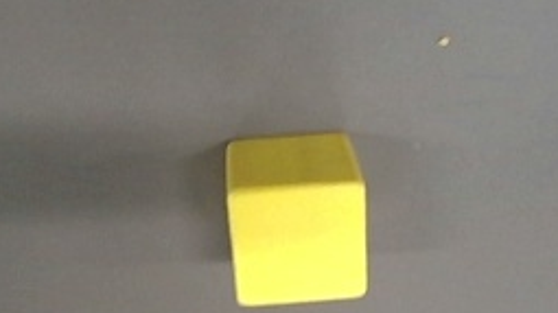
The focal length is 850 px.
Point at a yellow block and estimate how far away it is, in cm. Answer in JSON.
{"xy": [296, 195], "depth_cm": 30.1}
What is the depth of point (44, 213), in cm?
35.6
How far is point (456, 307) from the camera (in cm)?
37.9
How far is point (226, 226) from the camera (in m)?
0.360
